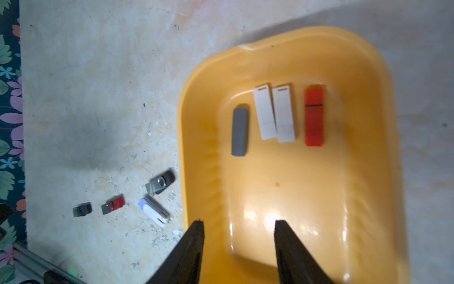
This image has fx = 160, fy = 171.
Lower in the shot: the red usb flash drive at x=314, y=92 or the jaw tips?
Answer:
The jaw tips
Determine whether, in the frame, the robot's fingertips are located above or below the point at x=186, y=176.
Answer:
Below
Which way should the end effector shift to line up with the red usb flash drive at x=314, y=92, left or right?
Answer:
Right
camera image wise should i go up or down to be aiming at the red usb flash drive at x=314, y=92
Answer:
Up
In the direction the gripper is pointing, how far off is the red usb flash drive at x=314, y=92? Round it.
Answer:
0.10 meters
